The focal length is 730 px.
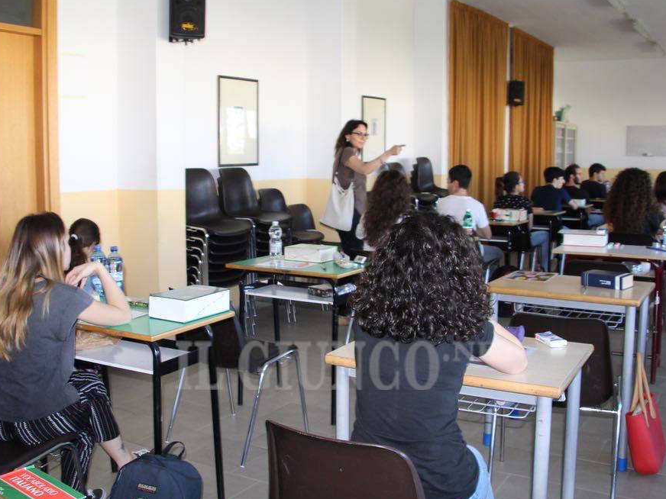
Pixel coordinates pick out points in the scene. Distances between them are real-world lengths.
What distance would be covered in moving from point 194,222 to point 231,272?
18.8 inches

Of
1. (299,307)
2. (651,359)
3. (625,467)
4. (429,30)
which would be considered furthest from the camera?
(429,30)

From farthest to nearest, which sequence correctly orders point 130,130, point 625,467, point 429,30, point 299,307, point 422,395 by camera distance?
point 429,30
point 299,307
point 130,130
point 625,467
point 422,395

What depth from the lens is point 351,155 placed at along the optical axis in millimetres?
5550

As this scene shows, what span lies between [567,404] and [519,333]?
261mm

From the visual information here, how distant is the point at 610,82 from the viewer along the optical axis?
13.6 m

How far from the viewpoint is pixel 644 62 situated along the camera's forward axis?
525 inches

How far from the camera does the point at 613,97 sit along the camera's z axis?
13.6m

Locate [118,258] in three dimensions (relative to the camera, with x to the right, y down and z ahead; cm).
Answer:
(-115, 5, 396)

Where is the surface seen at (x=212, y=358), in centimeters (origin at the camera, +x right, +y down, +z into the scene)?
(-46, 42, 281)

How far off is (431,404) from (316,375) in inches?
108

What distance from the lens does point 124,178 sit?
17.6ft

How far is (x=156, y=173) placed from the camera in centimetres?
517

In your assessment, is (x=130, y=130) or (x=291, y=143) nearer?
(x=130, y=130)

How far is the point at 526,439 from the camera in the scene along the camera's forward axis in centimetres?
337

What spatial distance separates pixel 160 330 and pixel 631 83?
12.9 meters

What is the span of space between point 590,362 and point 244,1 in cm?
493

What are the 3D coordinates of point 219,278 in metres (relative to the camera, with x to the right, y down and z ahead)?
(-0.86, 0.22, 5.58)

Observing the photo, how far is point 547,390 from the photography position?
1.94 m

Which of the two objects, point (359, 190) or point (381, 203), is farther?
point (359, 190)

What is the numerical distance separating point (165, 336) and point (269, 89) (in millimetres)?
4632

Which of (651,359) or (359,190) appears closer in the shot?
(651,359)

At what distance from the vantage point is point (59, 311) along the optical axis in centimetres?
227
